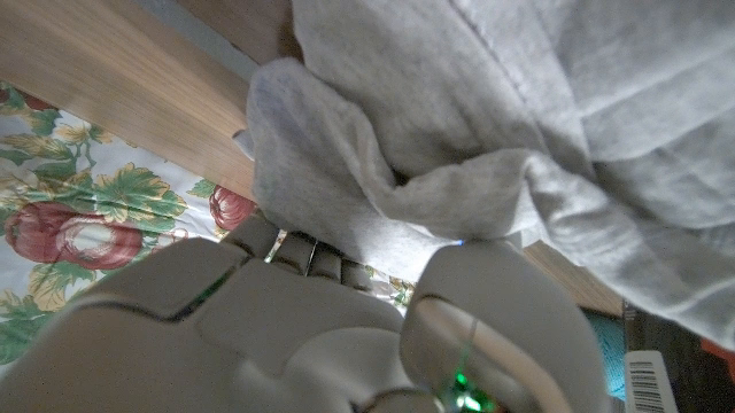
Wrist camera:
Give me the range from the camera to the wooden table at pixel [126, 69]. about 16.2cm
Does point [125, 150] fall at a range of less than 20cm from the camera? no
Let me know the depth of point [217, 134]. about 20.9cm
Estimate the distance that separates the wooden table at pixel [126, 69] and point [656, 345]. about 37.3cm
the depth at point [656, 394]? about 15.4cm
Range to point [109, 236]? about 27.8cm
